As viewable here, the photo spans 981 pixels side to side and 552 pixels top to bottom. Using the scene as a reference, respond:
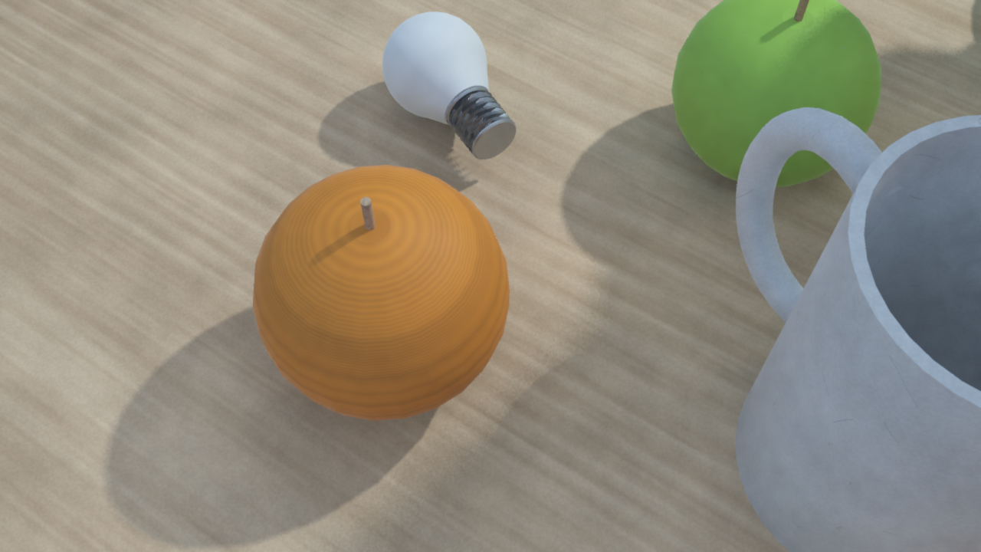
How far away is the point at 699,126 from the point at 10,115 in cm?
23.2

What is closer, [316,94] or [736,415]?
[736,415]

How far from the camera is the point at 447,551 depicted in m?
0.26

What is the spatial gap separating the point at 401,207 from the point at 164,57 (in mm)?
158

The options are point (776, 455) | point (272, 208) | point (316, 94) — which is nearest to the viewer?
point (776, 455)

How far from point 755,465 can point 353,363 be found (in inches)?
4.24

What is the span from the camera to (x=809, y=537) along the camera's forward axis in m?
0.25

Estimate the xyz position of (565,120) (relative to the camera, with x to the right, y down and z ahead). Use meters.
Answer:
(0.026, -0.053, 0.337)

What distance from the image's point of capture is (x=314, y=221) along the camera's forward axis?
0.24 m

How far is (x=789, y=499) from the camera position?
0.24 m

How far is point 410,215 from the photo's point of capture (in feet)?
0.79

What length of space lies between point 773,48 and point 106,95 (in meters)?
0.22

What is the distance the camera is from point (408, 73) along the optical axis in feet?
1.03

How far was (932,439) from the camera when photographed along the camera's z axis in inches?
7.28

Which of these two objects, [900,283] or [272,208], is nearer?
[900,283]

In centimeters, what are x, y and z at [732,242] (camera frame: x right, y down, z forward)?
(7.6, -1.1, 31.1)

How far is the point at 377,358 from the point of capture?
0.772ft
